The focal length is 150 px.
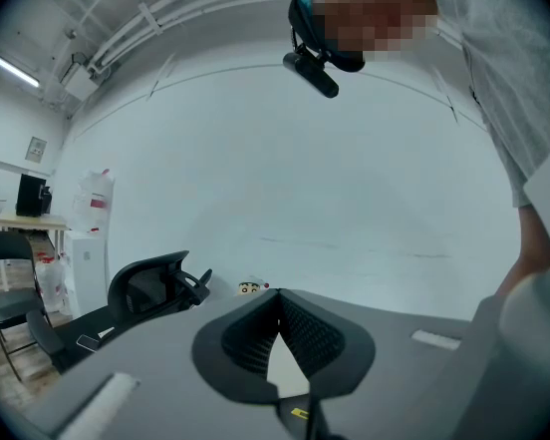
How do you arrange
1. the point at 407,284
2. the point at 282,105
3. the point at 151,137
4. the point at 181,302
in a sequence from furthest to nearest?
the point at 151,137
the point at 282,105
the point at 407,284
the point at 181,302

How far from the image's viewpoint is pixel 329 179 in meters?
0.63

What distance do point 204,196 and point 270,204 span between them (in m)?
0.34

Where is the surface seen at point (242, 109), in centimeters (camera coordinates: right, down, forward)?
(-18.0, -61.1, 70.7)

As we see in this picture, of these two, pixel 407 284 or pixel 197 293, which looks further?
pixel 407 284

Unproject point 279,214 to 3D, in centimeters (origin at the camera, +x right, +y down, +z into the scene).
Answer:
(1.9, -2.6, 64.4)

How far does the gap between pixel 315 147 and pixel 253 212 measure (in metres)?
0.41

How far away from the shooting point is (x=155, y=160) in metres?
0.77

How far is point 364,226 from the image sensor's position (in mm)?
593

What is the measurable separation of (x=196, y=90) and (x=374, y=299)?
63.61 inches

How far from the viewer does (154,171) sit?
76.9 cm

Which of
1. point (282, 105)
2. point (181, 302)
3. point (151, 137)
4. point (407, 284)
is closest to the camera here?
point (181, 302)

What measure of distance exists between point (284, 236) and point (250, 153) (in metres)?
0.43

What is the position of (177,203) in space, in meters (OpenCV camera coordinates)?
(-0.520, -0.088, 0.723)

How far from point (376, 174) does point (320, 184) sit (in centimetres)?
27.5

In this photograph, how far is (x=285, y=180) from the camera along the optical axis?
65.1 cm

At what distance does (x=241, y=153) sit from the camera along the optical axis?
0.69 metres

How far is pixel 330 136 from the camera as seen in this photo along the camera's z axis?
0.64m

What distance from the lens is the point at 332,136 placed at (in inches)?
25.04

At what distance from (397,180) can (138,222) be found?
4.819ft

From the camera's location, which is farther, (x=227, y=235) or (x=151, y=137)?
(x=151, y=137)

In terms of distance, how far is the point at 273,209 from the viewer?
0.65 m

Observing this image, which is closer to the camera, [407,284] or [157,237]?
[407,284]
